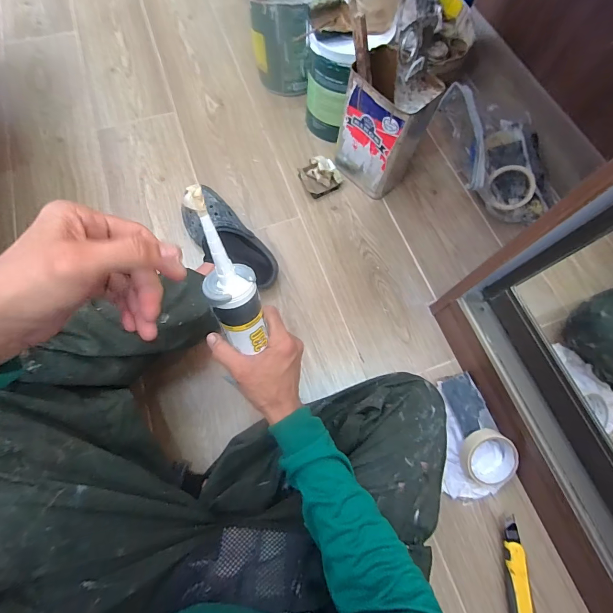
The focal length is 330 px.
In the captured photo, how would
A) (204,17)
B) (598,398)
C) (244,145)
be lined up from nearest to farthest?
(598,398) < (244,145) < (204,17)

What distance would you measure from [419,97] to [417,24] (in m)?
0.10

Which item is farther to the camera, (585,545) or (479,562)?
(479,562)

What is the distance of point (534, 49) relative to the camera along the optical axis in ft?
2.96

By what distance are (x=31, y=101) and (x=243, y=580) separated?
113.0 cm

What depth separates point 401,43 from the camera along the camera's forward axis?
506 mm

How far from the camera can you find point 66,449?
38.6cm

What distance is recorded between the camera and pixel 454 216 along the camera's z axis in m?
0.78

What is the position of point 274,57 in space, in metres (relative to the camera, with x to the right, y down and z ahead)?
(-0.079, -0.616, 0.793)

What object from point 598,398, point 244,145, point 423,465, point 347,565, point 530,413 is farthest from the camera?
point 244,145

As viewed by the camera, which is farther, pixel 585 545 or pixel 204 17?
pixel 204 17

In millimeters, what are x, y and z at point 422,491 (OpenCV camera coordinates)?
(160, 254, 480)

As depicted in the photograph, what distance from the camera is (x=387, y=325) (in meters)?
0.69

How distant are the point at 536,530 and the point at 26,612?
722 millimetres

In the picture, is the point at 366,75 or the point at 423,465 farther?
the point at 366,75

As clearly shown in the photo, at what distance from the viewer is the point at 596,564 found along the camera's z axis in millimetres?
516

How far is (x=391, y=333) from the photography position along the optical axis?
68.4cm

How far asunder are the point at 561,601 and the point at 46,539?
0.75 meters

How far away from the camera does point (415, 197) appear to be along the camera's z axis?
0.78m

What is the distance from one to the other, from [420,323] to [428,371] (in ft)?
0.32

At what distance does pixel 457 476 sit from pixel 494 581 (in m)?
0.16

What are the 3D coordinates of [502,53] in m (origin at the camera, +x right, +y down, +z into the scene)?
(0.531, -0.689, 0.893)

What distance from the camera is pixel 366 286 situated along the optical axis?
2.330ft
